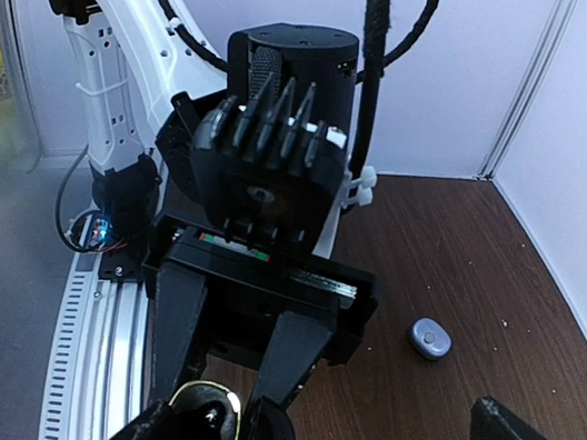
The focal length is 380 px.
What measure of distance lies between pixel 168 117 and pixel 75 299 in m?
0.354

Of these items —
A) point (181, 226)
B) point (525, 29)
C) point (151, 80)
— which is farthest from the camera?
point (525, 29)

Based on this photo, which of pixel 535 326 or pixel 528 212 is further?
pixel 528 212

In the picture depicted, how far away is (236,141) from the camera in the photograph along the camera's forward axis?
0.078 meters

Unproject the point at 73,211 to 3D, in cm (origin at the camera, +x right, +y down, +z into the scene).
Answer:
(-37.3, -1.5, 56.7)

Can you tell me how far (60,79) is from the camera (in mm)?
562

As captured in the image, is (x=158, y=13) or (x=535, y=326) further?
(x=535, y=326)

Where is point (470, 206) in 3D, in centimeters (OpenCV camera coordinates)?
(36.2, -2.9, 71.4)

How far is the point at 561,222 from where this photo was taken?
60.8cm

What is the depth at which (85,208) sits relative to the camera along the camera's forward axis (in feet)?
1.889

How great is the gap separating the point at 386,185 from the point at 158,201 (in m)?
0.423

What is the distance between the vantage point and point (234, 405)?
0.105m

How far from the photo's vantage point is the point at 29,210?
55.0 centimetres

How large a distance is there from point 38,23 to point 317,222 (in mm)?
675

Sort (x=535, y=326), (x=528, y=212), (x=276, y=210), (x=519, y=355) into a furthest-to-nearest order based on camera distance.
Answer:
(x=528, y=212) > (x=535, y=326) > (x=519, y=355) > (x=276, y=210)

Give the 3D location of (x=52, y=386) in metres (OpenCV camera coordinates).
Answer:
(-0.298, 0.200, 0.367)

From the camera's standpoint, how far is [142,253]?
514 millimetres

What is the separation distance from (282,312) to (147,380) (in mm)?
355

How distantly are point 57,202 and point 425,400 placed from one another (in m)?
0.633

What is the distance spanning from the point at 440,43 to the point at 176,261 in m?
0.665

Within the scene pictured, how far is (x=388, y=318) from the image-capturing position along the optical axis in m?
0.505

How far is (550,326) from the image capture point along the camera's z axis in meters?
0.517

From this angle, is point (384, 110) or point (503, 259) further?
point (384, 110)
